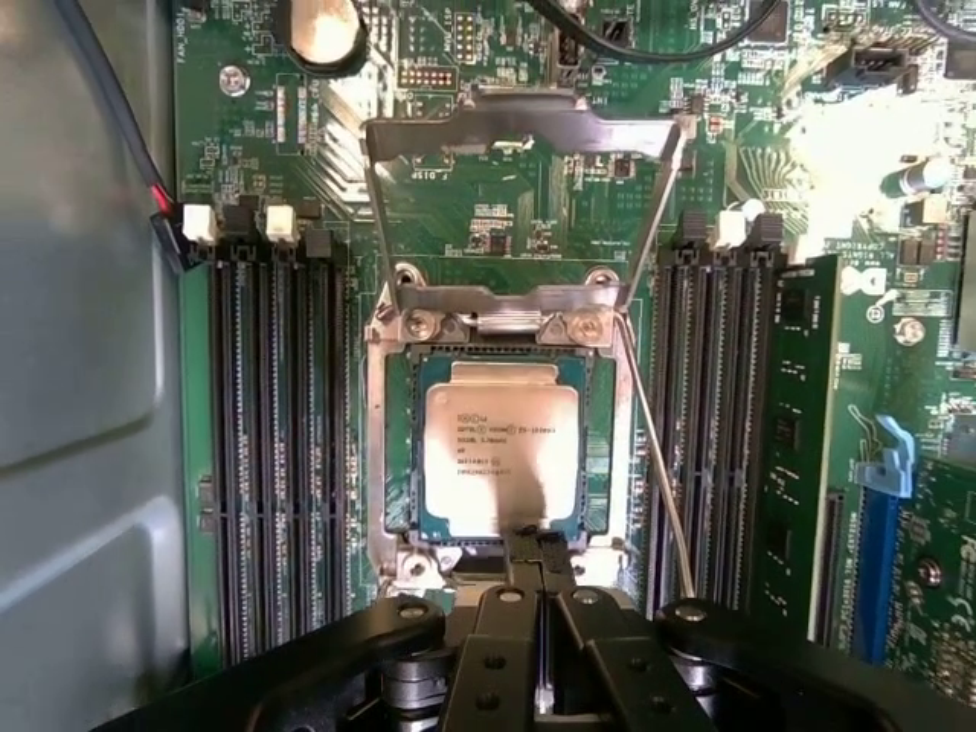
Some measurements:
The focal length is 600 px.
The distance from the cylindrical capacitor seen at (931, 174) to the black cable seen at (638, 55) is 9 centimeters.
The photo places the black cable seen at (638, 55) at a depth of 15 centimeters.
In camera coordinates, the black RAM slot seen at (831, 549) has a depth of 17 centimeters.
